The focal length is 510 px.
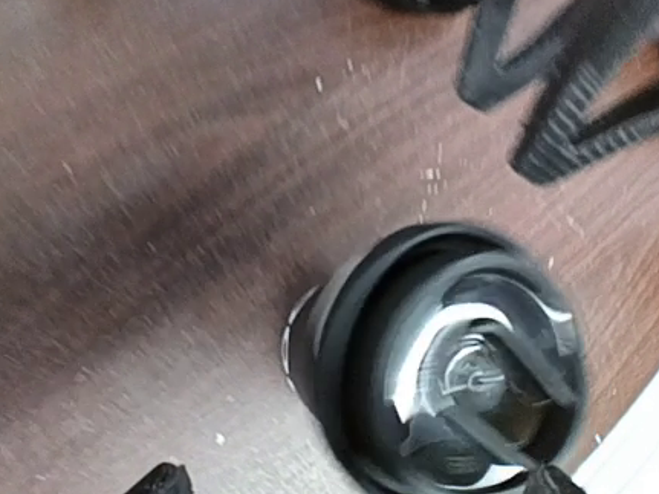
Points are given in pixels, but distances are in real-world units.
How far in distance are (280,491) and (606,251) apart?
0.242 meters

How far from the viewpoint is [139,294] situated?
222mm

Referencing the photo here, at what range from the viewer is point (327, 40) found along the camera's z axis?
0.263m

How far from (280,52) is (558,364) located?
0.203m

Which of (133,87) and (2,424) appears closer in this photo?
(2,424)

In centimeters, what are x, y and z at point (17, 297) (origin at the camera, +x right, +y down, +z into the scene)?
(-14.3, 2.4, 20.6)

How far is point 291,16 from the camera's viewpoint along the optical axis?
25.9cm

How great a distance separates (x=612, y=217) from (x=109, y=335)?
0.998ft

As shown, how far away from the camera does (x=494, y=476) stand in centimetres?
12.7

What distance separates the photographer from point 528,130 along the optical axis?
0.121 metres

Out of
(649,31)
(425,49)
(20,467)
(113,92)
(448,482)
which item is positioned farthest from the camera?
(425,49)

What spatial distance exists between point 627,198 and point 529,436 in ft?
0.817

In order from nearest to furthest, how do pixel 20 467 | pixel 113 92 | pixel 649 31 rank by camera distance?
pixel 649 31 → pixel 20 467 → pixel 113 92

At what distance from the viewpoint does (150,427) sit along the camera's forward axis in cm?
21.6

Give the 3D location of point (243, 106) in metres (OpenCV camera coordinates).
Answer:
(-0.043, -0.069, 0.246)

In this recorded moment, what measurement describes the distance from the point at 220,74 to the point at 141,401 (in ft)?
0.530

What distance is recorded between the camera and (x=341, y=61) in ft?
0.865

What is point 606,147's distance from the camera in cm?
12.1

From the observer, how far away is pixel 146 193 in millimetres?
228

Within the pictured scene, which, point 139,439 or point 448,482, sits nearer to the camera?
point 448,482

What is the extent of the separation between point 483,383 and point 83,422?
0.177 m

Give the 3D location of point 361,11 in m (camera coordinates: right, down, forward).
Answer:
(0.017, -0.134, 0.271)

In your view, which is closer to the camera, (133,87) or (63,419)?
(63,419)
